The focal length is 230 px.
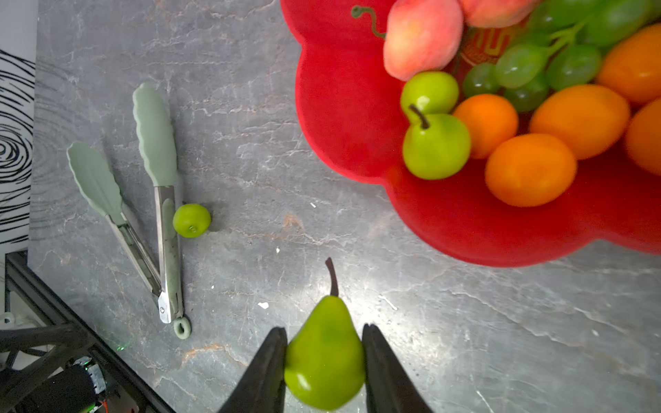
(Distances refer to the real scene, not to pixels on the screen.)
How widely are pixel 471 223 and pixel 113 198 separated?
370 mm

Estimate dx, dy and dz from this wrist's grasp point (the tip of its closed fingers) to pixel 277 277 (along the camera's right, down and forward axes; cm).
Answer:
(-4.3, 1.0, 11.7)

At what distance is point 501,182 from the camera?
0.111 m

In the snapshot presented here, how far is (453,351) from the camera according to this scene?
0.162 meters

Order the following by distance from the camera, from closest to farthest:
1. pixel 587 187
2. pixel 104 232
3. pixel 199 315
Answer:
pixel 587 187, pixel 199 315, pixel 104 232

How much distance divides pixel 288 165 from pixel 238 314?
0.150 meters

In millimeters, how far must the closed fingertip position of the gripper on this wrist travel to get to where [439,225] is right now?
74

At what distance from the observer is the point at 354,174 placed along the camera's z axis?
12.5cm

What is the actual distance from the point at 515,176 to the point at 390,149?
6.1cm

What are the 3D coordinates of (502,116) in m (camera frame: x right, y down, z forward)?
(0.091, -0.043, 0.118)

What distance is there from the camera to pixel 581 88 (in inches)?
4.13

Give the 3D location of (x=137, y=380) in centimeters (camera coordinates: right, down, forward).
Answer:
(-24.7, 21.6, 30.7)

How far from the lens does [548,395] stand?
0.144 metres

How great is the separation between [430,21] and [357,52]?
4.4 cm

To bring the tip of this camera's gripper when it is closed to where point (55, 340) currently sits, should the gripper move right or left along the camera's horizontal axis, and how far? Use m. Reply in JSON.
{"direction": "left", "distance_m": 0.170}

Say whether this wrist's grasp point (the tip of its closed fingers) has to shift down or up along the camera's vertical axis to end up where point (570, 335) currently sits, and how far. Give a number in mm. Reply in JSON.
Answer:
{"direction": "down", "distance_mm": 21}

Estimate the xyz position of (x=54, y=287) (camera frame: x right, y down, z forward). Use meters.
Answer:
(-0.444, 0.125, 0.379)

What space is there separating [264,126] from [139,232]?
21.3cm

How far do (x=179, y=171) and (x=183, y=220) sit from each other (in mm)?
65

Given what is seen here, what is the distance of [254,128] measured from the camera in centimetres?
21.0

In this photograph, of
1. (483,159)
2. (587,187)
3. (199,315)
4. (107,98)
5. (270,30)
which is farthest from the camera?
(107,98)

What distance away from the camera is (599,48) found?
10.7cm

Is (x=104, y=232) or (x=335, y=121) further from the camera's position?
(x=104, y=232)

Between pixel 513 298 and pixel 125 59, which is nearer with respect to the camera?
pixel 513 298

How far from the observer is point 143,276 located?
0.259 metres

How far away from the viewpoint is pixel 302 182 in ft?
0.645

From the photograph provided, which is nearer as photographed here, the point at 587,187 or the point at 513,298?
the point at 587,187
